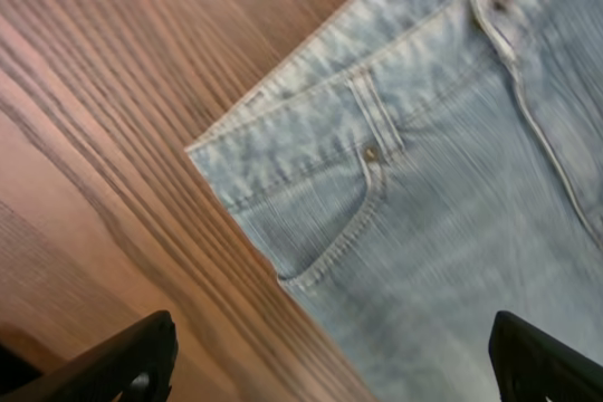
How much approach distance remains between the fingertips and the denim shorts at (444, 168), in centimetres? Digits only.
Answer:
13.2
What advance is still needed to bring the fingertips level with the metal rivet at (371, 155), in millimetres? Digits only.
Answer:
129
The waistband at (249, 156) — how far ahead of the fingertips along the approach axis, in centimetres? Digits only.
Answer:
11.2
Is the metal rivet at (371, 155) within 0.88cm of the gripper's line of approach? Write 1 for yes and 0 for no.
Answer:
0
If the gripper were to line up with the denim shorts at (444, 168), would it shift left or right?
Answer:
right
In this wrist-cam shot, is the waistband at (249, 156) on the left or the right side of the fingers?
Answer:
left
